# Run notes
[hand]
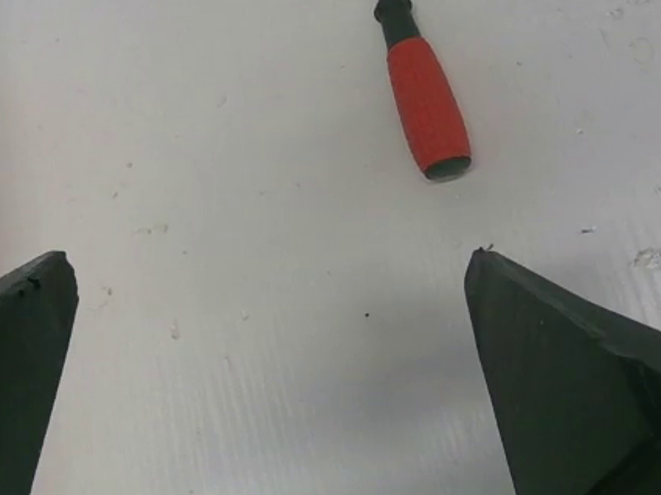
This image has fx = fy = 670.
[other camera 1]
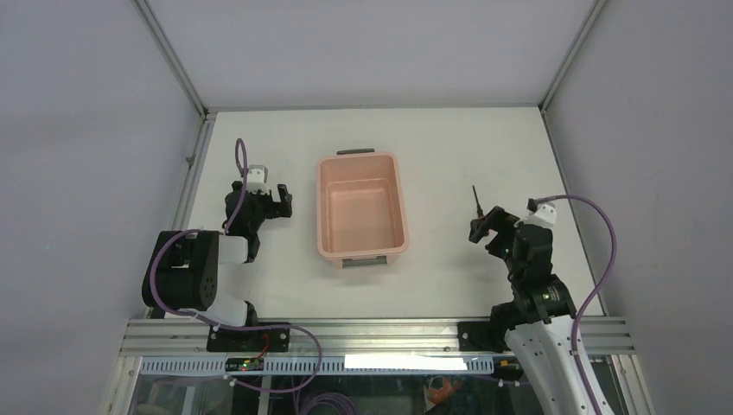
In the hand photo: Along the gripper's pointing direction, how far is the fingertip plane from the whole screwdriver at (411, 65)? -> Roughly 123 mm ahead of the tips.
